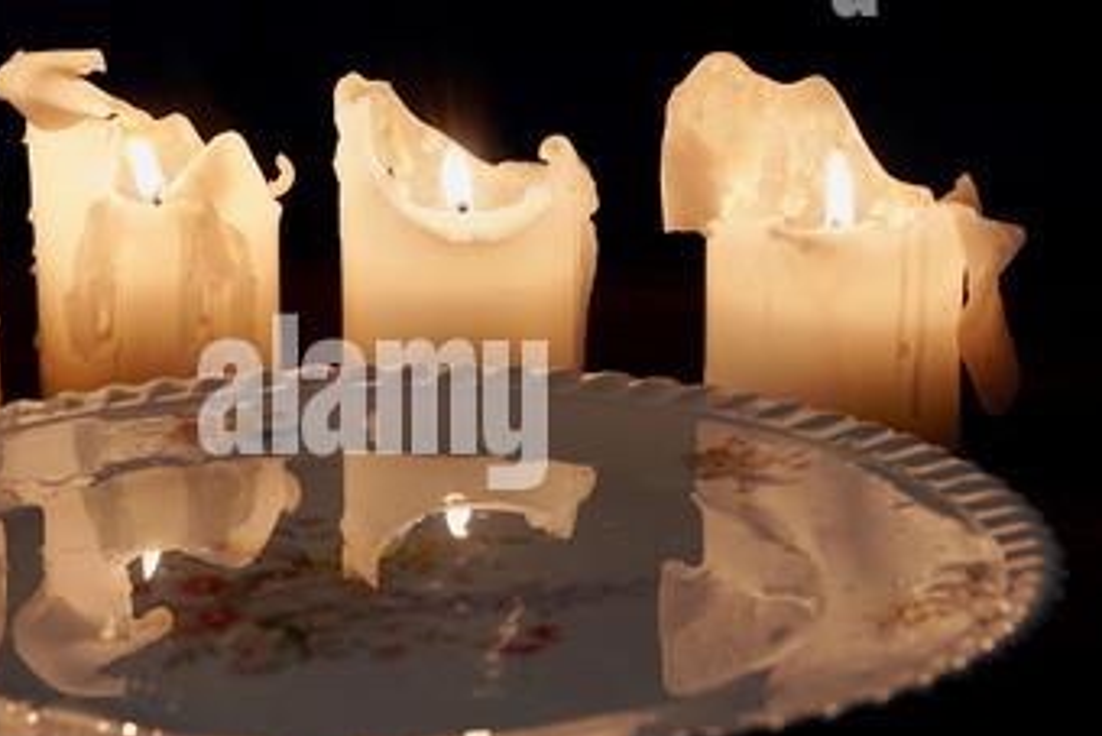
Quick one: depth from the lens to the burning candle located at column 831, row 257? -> 1.118 metres.
